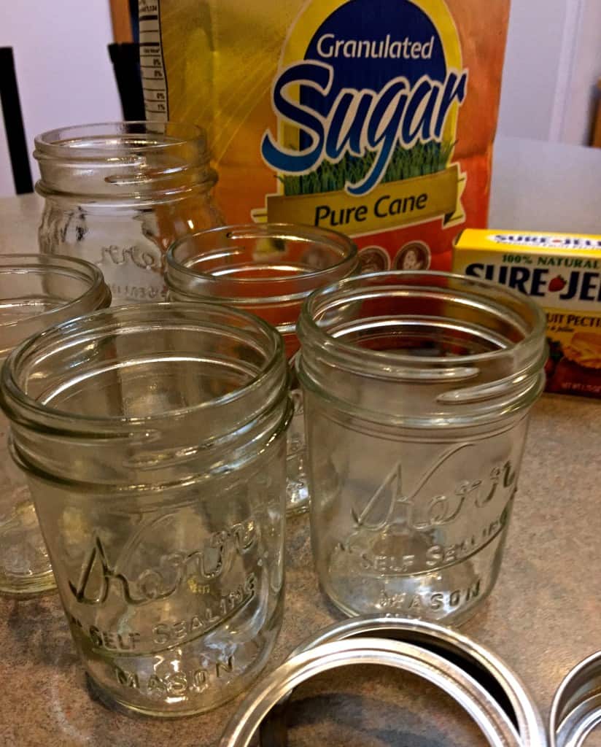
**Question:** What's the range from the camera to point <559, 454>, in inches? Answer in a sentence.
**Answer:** The estimated depth of point <559, 454> from the camera is 19.1 in.

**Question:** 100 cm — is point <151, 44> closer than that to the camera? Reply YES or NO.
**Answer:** YES

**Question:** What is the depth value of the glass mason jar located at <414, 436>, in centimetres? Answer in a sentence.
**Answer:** The camera is separated from the glass mason jar located at <414, 436> by 36.5 cm.

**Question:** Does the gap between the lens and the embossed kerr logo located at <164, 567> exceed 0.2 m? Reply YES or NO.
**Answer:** YES

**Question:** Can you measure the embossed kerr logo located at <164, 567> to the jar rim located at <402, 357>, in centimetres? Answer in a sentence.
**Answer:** Taking depth into account, the embossed kerr logo located at <164, 567> and the jar rim located at <402, 357> are 10.6 cm apart.

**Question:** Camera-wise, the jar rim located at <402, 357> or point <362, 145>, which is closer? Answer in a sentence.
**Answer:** Checking the jar rim located at <402, 357> against point <362, 145>, the one with less depth is the jar rim located at <402, 357>.

